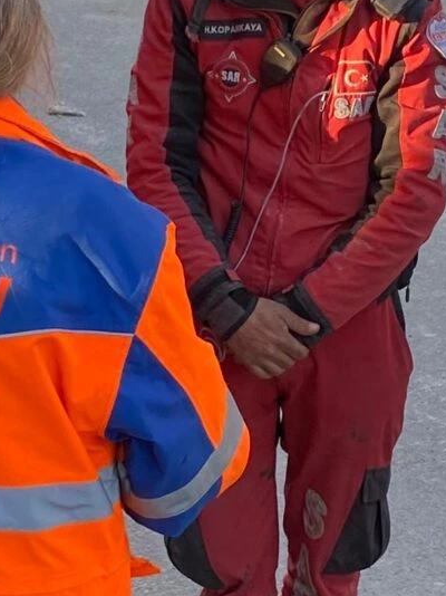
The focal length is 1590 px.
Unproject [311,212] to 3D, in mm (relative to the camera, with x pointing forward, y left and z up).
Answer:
(2892, -161, 155)

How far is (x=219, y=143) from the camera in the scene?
294 centimetres

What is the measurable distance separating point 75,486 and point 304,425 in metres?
1.01

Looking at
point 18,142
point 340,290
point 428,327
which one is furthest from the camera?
point 428,327

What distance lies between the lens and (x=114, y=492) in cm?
207

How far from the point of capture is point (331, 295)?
9.24 feet

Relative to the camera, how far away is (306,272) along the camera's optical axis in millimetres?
2891

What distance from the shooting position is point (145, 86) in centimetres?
294

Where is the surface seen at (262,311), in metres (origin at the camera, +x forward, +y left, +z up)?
(2.81, -0.07, -0.02)

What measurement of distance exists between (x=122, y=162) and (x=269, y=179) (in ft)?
12.0

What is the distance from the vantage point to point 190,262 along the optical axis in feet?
9.35

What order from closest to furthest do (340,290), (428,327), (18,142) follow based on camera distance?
(18,142)
(340,290)
(428,327)

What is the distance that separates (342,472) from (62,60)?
536 cm

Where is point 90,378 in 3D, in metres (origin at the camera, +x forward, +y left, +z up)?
(1.95, 0.16, -0.10)

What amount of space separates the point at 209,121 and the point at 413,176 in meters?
0.40

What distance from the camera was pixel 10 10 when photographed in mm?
1924

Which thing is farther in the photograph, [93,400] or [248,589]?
[248,589]

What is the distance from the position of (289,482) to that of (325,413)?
191mm

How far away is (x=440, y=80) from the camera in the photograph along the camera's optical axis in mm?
2835

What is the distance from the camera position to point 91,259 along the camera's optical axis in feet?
6.31

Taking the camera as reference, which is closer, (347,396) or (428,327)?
(347,396)

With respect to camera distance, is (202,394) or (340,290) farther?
(340,290)

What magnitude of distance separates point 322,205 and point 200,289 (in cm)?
28
